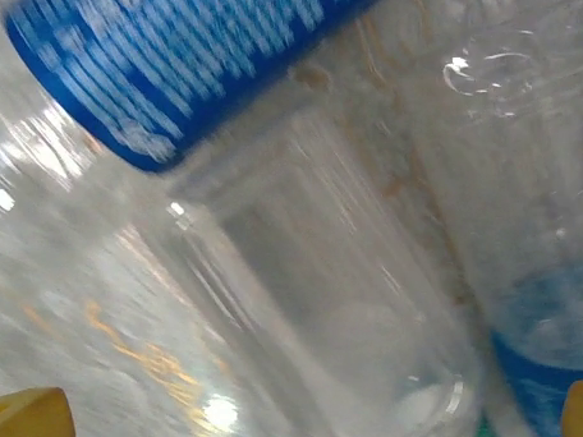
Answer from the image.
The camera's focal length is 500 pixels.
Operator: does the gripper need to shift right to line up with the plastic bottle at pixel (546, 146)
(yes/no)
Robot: yes
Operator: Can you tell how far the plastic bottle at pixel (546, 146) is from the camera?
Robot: approx. 177 millimetres
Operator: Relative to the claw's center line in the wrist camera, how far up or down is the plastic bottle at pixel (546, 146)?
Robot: up: 20 millimetres
